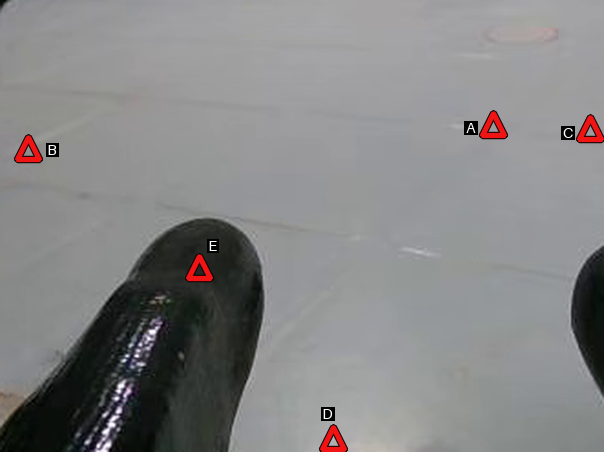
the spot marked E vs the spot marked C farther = spot marked C
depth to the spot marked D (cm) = 20.0
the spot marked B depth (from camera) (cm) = 42.5
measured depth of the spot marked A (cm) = 37.1
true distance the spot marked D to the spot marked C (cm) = 22.6
